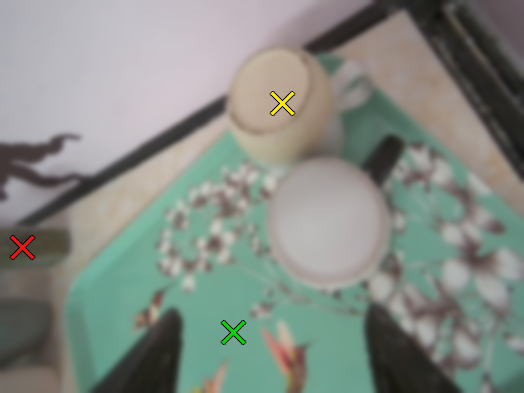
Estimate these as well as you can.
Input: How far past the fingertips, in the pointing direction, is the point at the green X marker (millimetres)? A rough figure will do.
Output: 97mm.
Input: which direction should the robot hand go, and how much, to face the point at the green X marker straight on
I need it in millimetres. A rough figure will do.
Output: Left 36mm; down 156mm.
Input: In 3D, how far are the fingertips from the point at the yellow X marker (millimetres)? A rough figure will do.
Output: 129mm.
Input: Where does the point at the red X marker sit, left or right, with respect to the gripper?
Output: Left.
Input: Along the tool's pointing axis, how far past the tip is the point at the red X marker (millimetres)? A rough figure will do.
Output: 193mm.
